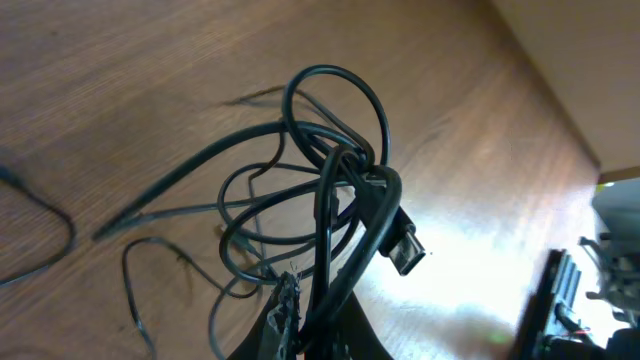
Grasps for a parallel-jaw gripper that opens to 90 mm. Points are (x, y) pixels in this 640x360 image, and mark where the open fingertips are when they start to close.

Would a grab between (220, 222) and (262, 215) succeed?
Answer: No

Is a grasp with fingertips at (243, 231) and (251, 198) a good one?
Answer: No

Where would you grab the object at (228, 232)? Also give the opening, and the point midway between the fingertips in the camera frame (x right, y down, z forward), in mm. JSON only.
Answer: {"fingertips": [[234, 203], [260, 226]], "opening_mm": 35, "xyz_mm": [-76, 35, 338]}

